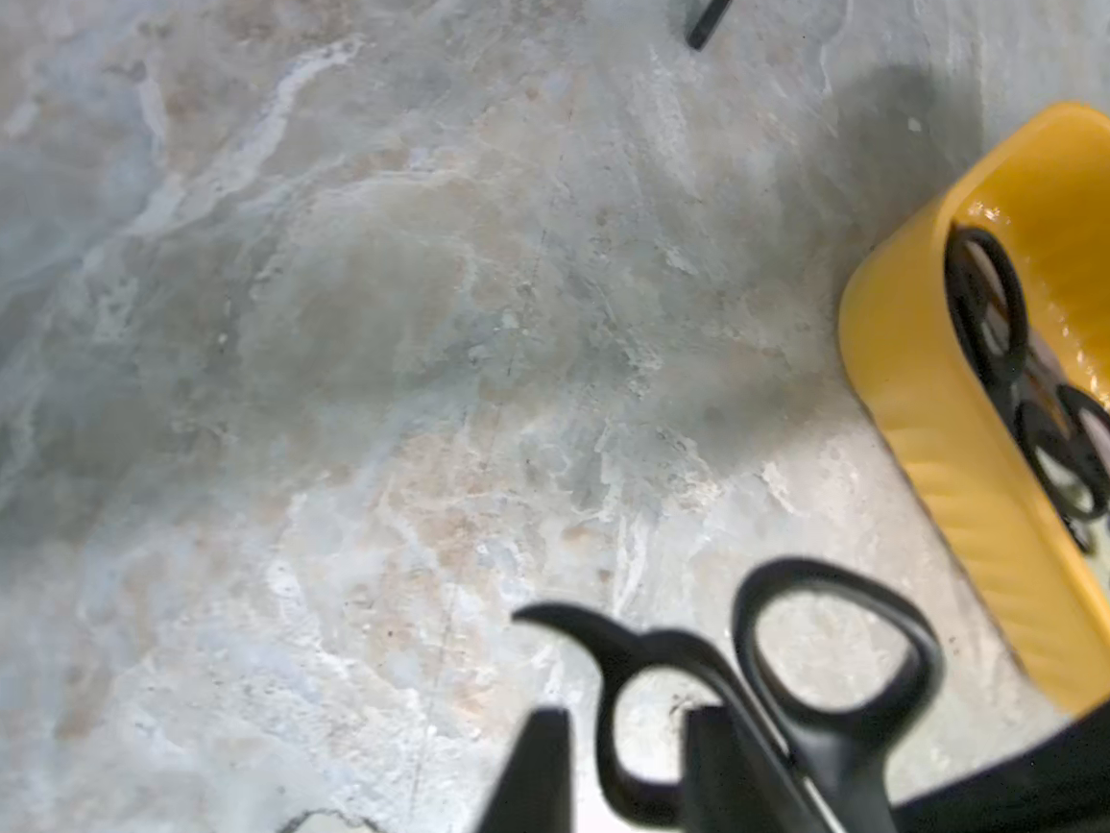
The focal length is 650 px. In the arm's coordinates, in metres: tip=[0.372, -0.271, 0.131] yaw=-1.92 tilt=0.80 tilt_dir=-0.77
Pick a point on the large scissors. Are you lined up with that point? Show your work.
Large scissors: pixel (827, 748)
Where the gripper would land, going straight down: (587, 712)
Gap right in the image ≈ 0.033 m
Gap up in the image ≈ -0.004 m
Image right, in the arm's axes = (cos(yaw), sin(yaw)) = (cos(-1.92), sin(-1.92)) = (-0.342, -0.940)
Image up, in the arm's axes = (-sin(yaw), cos(yaw)) = (0.940, -0.342)
Move = gap right × image right + gap up × image up = 0.033 × (-0.342, -0.940) + (-0.004) × (0.940, -0.342) = (-0.015, -0.030) m
Target = tip + move = (0.372, -0.271) + (-0.015, -0.030) = (0.357, -0.301) m
Distance to move = √((-0.015)² + (-0.030)²) = 0.034 m
Lined up (within 0.02 m)? 0.034 ≥ 0.02, so no
